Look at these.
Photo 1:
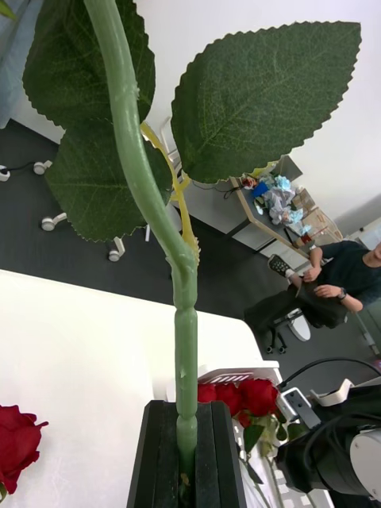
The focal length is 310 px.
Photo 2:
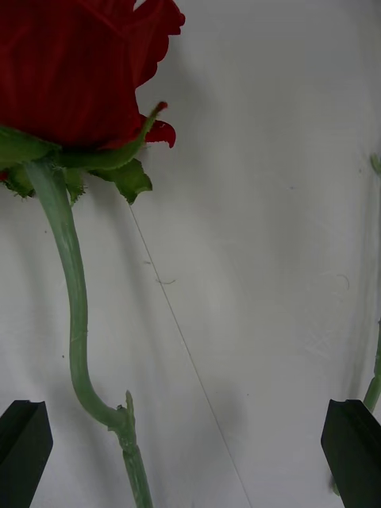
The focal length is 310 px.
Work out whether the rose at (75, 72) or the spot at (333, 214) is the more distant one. The spot at (333, 214)
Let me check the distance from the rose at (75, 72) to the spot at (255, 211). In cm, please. Around 10 cm
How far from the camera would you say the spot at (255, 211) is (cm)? Around 14 cm
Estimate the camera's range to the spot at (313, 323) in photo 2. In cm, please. Around 15 cm
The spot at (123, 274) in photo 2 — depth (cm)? Around 12 cm
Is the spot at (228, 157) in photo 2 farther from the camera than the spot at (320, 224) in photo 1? No
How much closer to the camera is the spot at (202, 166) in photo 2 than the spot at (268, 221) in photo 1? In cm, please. 189 cm
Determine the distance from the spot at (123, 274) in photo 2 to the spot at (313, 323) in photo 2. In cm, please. Around 10 cm
